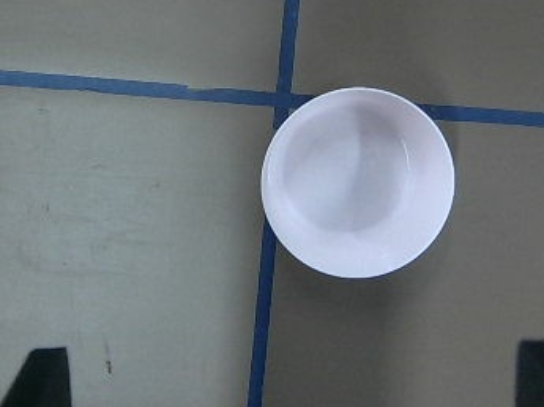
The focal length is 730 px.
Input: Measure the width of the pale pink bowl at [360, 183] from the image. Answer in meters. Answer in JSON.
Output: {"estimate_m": 0.121}
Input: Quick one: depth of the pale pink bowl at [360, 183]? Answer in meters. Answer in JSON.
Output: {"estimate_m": 0.499}
